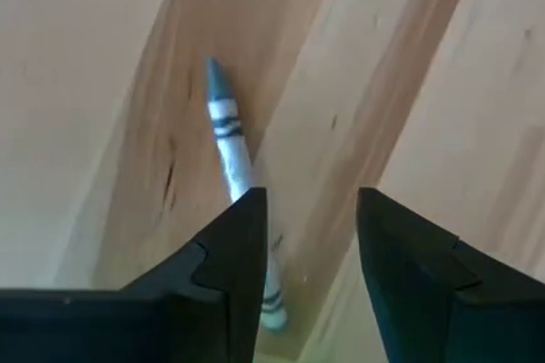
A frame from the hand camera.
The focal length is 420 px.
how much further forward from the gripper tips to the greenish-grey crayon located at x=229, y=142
0.026 m
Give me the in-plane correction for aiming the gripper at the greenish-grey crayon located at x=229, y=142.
0.026 m to the left and 0.009 m up
